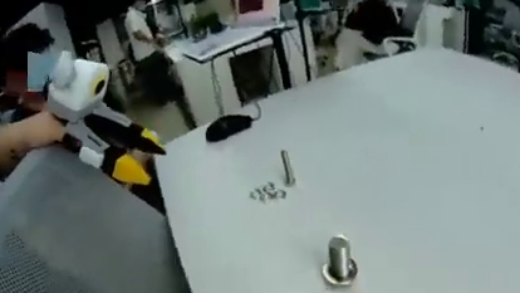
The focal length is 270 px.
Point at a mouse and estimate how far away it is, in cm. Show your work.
Position in the image: (230, 125)
Opposite edges: (206, 135), (249, 115)
Span in the image = √((249 − 206)² + (135 − 115)²) = 47 px
True span ≈ 11.1 cm
Depth = focal length × true span ÷ span in the image = 270 × 11.1 ÷ 47 = 63.8 cm
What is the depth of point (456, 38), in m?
2.78
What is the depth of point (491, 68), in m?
0.70
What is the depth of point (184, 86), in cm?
198.1
